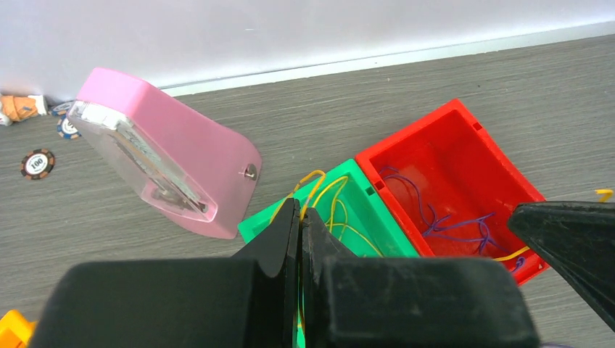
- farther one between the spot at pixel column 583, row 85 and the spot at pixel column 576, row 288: the spot at pixel column 583, row 85
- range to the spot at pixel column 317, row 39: 38.0 cm
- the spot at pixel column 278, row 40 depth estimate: 37.6 cm
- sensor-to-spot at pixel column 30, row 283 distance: 34.1 cm
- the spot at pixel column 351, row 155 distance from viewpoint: 37.0 cm
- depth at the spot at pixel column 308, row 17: 34.7 cm
